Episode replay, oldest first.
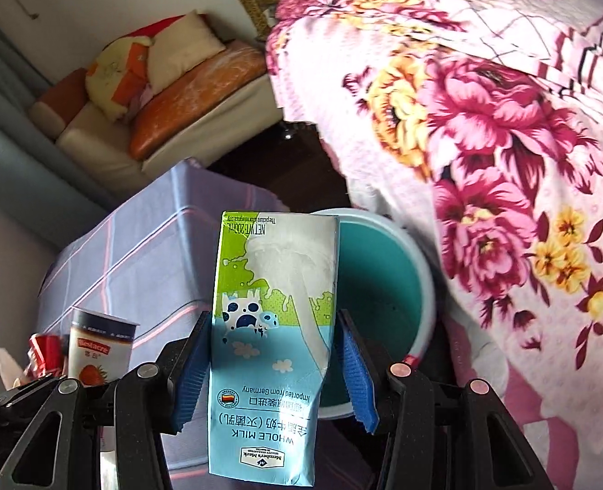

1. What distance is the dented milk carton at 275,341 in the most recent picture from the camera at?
103 mm
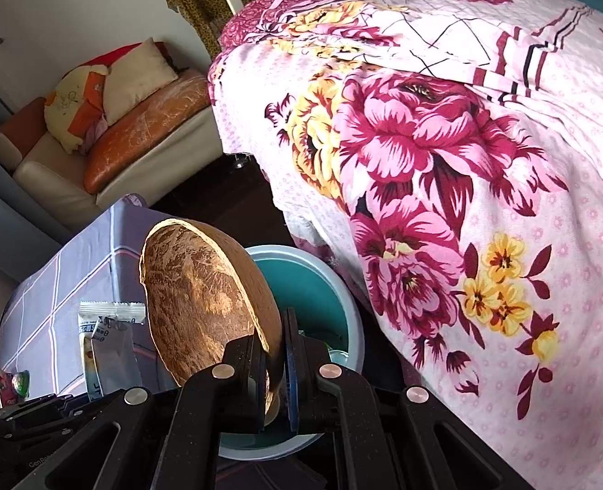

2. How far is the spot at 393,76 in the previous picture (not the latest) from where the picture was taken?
238 mm
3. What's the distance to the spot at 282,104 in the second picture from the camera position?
278 mm
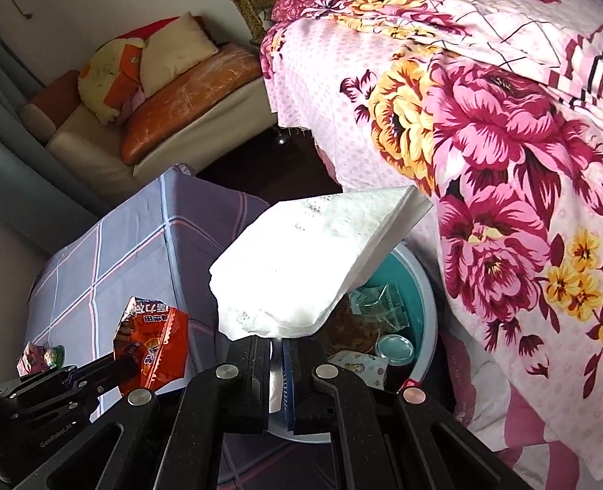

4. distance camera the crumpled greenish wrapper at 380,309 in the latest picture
351 mm
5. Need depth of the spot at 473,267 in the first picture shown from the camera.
212 mm
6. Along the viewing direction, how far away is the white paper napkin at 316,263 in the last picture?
109 mm
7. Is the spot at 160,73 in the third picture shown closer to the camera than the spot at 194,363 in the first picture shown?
no
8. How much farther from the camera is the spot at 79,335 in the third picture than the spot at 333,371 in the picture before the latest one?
227 mm
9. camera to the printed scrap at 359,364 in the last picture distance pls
313 mm
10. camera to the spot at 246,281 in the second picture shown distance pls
102 mm
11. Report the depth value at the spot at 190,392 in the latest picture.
65 mm
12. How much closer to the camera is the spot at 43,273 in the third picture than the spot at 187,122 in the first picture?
420 mm
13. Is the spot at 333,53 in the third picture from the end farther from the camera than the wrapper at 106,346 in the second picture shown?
yes
